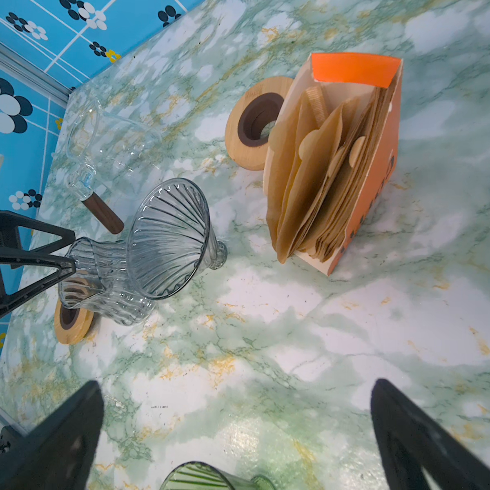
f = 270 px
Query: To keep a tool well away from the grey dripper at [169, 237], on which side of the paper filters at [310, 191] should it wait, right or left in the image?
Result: right
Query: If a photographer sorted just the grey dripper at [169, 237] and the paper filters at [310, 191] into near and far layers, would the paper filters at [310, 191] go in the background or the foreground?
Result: the foreground
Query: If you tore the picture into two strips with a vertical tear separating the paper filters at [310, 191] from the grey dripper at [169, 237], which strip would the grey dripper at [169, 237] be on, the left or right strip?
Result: left
